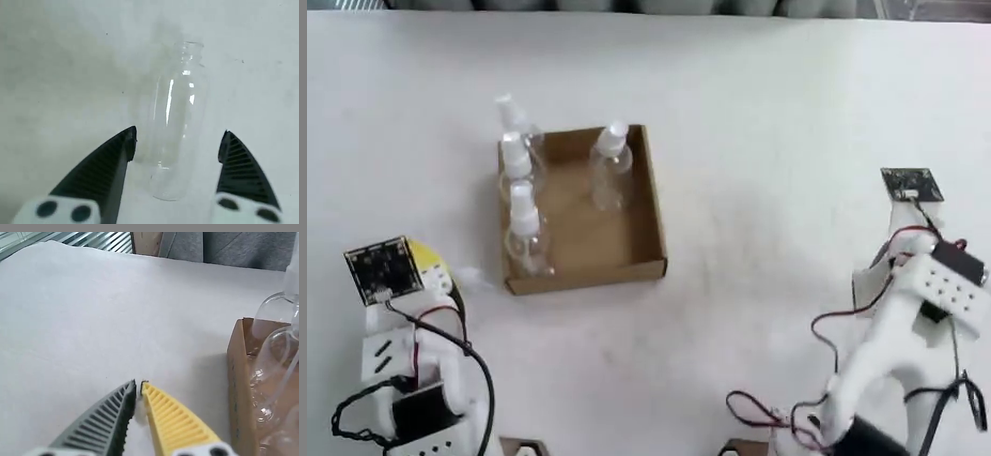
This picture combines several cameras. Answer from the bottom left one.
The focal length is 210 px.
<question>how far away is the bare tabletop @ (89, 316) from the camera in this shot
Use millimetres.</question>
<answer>388 millimetres</answer>
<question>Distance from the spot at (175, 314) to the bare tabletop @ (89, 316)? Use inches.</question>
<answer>6.2 inches</answer>
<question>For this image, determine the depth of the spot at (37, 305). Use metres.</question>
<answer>0.418 metres</answer>
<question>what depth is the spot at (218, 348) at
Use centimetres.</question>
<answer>32.2 centimetres</answer>
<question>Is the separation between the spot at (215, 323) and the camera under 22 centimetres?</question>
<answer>Nope</answer>
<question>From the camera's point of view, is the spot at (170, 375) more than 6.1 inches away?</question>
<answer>Yep</answer>
